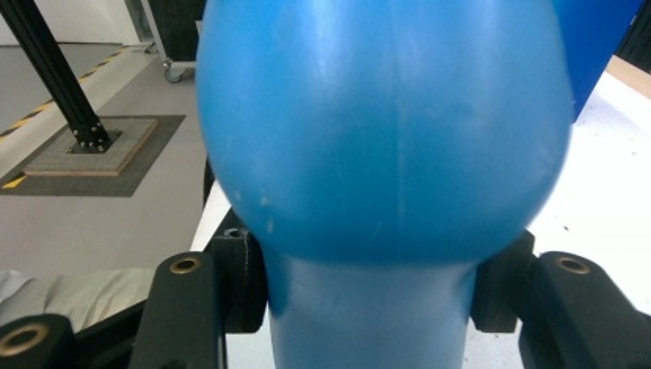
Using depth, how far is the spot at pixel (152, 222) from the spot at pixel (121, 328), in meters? 1.32 meters.
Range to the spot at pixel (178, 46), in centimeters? 221 centimeters.
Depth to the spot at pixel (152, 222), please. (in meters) 1.24 meters.
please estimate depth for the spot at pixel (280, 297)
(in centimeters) 7 centimeters.
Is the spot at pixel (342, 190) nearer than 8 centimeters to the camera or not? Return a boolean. True
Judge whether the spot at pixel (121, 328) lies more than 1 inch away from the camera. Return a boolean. True
